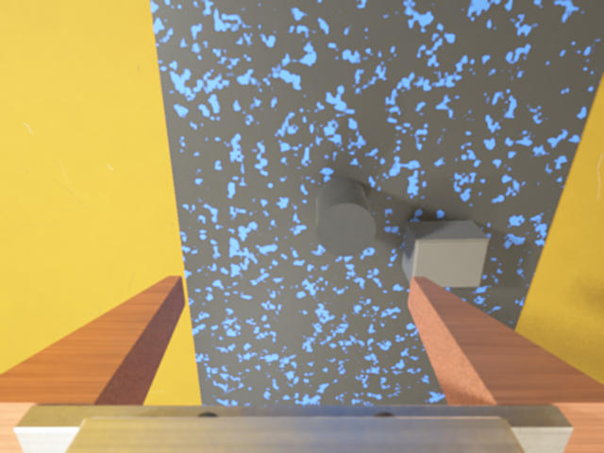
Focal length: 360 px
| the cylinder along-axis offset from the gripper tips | 4.0 cm |
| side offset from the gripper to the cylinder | 2.1 cm to the right |
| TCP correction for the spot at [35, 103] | 13.8 cm to the left / 5.9 cm up |
